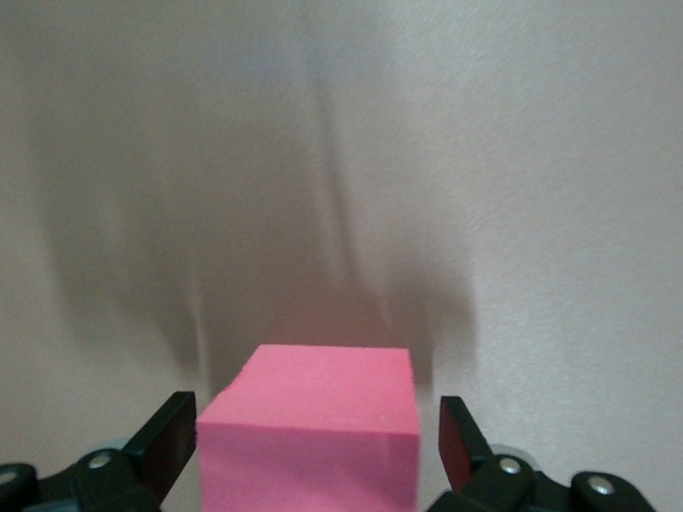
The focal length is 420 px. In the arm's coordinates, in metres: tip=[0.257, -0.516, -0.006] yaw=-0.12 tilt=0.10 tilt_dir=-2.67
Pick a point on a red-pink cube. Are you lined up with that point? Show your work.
Red-pink cube: at (310, 426)
Where the gripper would land: (320, 412)
Offset right in the picture ≈ 0.007 m (measured parallel to the ground, though from here the point appears left of the landing spot)
Offset up in the picture ≈ 0.027 m (measured parallel to the ground, though from here the point appears below the landing spot)
Picture right, in the arm's axes = (cos(yaw), sin(yaw)) = (cos(-0.12), sin(-0.12)) = (0.993, -0.120)
Picture up, in the arm's axes = (-sin(yaw), cos(yaw)) = (0.120, 0.993)
Move = offset right × picture right + offset up × picture up = 0.007 × (0.993, -0.120) + 0.027 × (0.120, 0.993) = (0.010, 0.026) m
Target = tip + move = (0.257, -0.516) + (0.010, 0.026) = (0.267, -0.490) m
Length of the move = √(0.010² + 0.026²) = 0.028 m
Lined up (within 0.02 m)? 0.028 ≥ 0.02, so no
